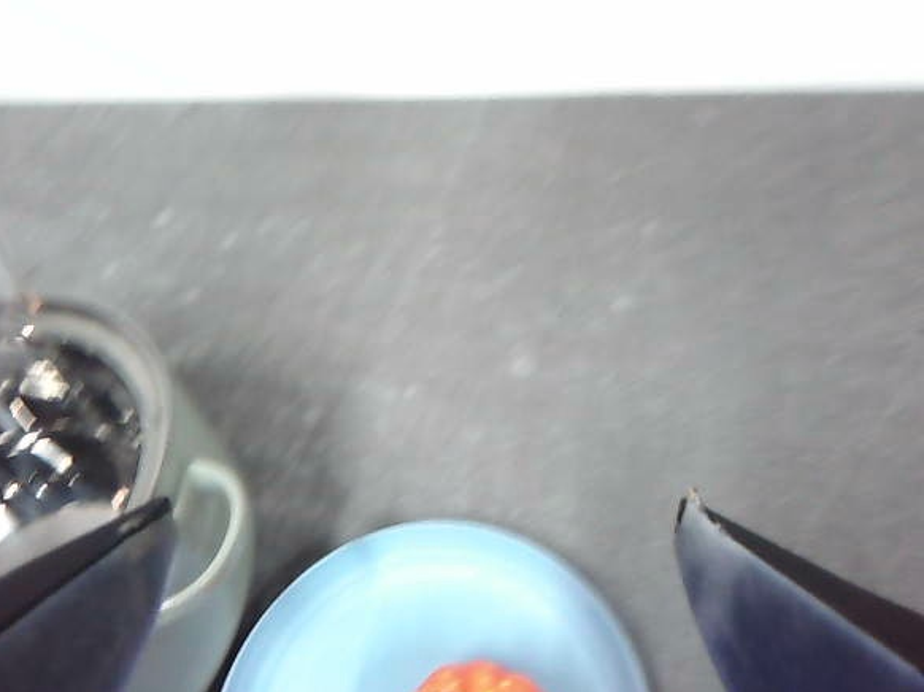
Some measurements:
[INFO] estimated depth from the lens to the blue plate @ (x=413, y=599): 38 centimetres
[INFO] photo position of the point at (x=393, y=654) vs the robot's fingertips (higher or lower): lower
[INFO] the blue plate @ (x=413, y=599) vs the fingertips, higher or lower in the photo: lower
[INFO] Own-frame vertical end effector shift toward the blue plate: down
